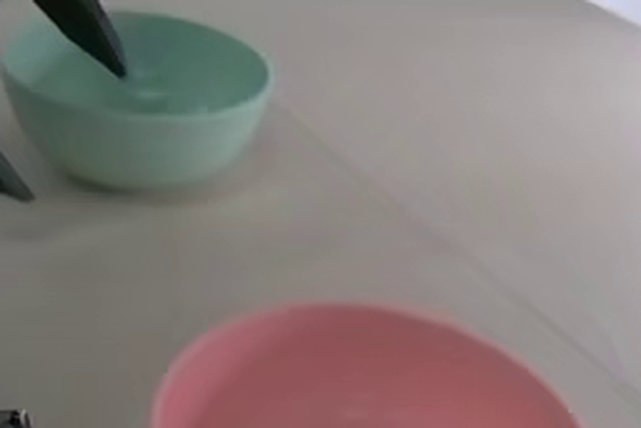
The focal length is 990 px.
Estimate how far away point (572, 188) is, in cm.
52.5
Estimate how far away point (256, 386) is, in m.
0.315
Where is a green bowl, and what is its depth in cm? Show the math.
Pixel: (164, 126)
Edges: (11, 101), (266, 101)
Apparent size = 266 - 11 = 255 px
Physical size ≈ 11.2 cm
Depth = focal length * physical size / apparent size = 990 * 11.2 / 255 = 43.5 cm
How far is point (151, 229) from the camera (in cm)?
43.4
